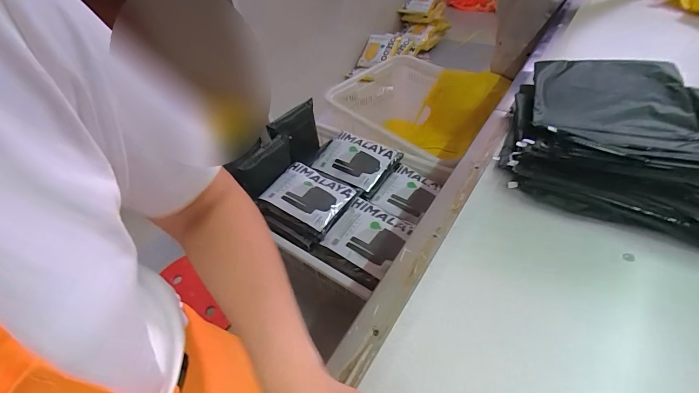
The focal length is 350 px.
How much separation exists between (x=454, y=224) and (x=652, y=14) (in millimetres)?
1084

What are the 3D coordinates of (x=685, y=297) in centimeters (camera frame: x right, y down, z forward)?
(45.3, 13.7, 47.2)

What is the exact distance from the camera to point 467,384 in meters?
0.552

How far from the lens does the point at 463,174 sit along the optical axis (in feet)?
2.144

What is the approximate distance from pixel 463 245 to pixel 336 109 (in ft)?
3.728

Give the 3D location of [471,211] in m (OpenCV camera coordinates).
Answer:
(0.204, 0.026, 0.586)

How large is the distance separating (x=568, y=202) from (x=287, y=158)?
90.1cm

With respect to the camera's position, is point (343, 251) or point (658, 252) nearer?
point (658, 252)

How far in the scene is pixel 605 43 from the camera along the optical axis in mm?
1059

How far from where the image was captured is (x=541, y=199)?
1.889 feet

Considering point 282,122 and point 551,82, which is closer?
point 551,82

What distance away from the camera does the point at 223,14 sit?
146.9 centimetres

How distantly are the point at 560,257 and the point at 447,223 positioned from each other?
0.174 metres

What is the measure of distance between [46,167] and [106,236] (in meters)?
0.047

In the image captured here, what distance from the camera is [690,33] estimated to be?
3.182 feet

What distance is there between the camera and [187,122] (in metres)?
0.247

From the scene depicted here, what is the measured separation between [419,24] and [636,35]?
5.827 ft

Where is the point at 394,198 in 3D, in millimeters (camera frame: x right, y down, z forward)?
(157, 8, 1216)

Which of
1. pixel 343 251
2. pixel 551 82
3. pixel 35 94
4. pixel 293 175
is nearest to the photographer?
pixel 35 94

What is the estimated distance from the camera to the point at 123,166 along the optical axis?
23.6 centimetres

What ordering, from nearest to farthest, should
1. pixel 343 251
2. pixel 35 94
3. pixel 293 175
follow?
pixel 35 94 → pixel 343 251 → pixel 293 175

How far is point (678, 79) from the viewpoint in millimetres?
685

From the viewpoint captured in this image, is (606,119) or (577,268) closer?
(577,268)
